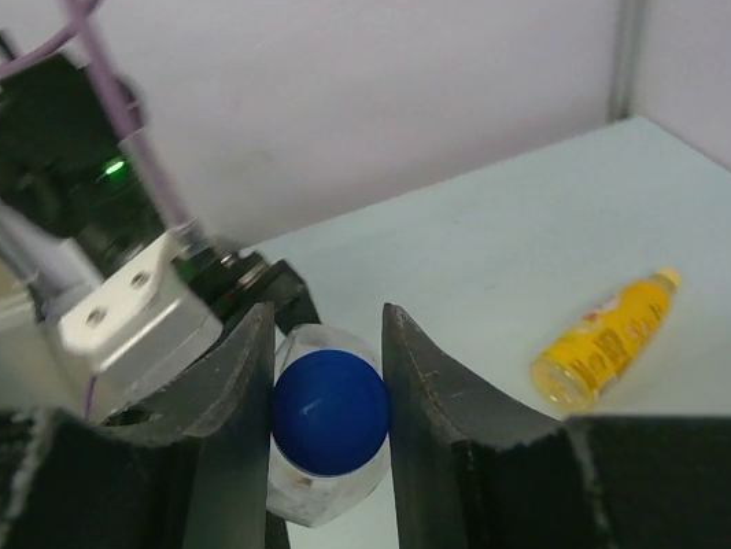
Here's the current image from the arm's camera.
For the blue cap, the width is 2.7 cm.
From the camera's viewpoint, the closer of the blue cap and the yellow bottle is the blue cap.
